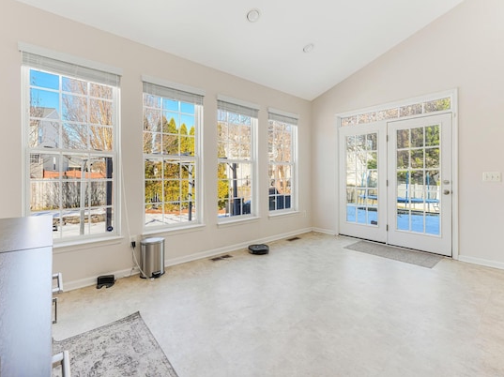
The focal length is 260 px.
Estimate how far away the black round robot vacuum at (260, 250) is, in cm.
396.9
